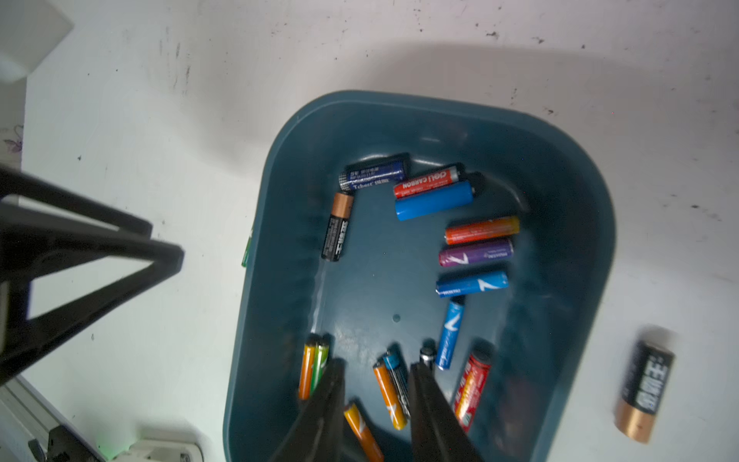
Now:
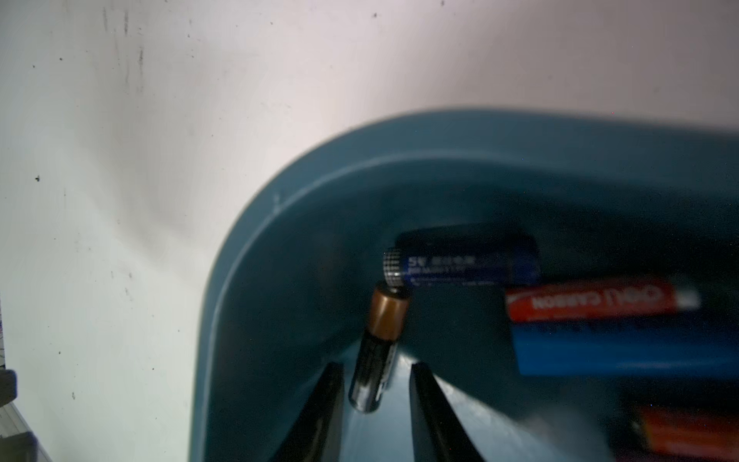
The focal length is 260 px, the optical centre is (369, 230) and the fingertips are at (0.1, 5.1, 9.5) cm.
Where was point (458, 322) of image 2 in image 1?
[375, 205]
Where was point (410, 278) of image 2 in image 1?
[352, 183]
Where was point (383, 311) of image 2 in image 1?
[339, 202]
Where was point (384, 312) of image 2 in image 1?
[340, 203]
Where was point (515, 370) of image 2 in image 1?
[399, 222]
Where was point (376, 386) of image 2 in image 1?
[335, 245]
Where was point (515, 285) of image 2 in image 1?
[397, 180]
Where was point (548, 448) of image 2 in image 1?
[414, 258]
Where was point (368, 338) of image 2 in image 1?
[331, 218]
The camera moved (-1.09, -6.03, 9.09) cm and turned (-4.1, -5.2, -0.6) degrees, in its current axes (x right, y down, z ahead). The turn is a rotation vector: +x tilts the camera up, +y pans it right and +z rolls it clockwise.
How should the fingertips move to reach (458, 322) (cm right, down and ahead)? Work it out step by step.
Same point in image 1: (375, 205)
Lens distortion: small
Without the rotation = (375, 205) rotated by (4.1, 5.2, 0.6) degrees = (399, 186)
Parallax in y = 186 - 322 = -136 px
Pixels from centre = 186 - 230 = -44 px
Depth = (focal length * move down - pixels from centre * move ahead) / parallax = (260 * (-6.03) - (-44) * 9.09) / (-136) = (-1567.8 - (-399.96)) / (-136) = -1167.84 / (-136) = 8.6 cm
Right of the camera = (x - centre x) * depth / focal length = (458 - 369) * 8.6 / 260 = 2.9 cm
Down from the camera = (y - centre y) * depth / focal length = (322 - 230) * 8.6 / 260 = 3.0 cm
Offset = (right, down, depth) - fingertips = (2.9, 3.0, 8.6) - (0.1, 5.1, 9.5) = (2.8, -2.1, -0.9) cm
Between the fingers? no
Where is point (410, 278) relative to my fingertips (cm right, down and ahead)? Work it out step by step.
Same point in image 1: (352, 183)
Lens distortion: small, but non-square pixels can throw off triangulation
Estimated depth ≈ 8.6 cm
Right of the camera = (x - centre x) * depth / focal length = (410 - 369) * 8.6 / 260 = 1.4 cm
Down from the camera = (y - centre y) * depth / focal length = (278 - 230) * 8.6 / 260 = 1.6 cm
Offset = (right, down, depth) - fingertips = (1.4, 1.6, 8.6) - (0.1, 5.1, 9.5) = (1.3, -3.5, -0.9) cm
Between the fingers? no
